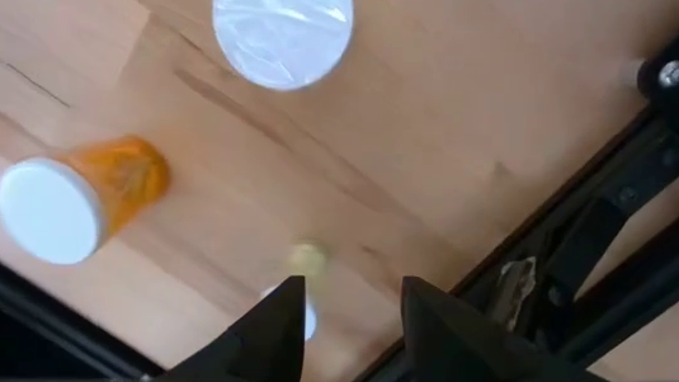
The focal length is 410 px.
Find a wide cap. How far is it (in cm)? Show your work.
Location: (283, 38)
Endpoints: (217, 41), (349, 41)
Size in the image = 349 - 217 = 132 px
Real size ≈ 4.2 cm
Depth = focal length * real size / size in the image = 410 * 4.2 / 132 = 13.0 cm
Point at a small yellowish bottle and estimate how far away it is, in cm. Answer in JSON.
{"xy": [305, 258], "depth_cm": 22.6}
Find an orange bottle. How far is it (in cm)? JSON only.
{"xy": [81, 201], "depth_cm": 15.4}
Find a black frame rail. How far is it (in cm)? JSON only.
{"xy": [575, 258], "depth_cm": 17.2}
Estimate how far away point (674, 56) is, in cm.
15.5
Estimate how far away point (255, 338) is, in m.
0.069
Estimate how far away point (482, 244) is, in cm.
21.5
